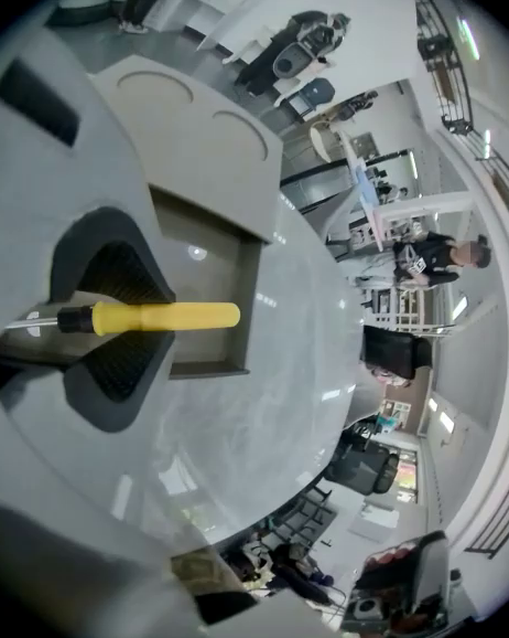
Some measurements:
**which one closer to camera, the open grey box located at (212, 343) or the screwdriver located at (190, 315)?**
screwdriver

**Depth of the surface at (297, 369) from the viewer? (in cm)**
29.8

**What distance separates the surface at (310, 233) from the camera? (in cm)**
31.8

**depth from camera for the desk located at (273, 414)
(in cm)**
25.8

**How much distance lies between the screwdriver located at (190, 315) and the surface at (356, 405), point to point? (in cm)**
147.4

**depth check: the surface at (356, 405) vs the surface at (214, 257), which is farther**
surface at (356, 405)

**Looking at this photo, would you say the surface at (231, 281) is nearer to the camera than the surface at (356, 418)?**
yep

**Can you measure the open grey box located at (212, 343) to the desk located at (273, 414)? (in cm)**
17.8

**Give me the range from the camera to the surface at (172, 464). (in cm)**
14.5

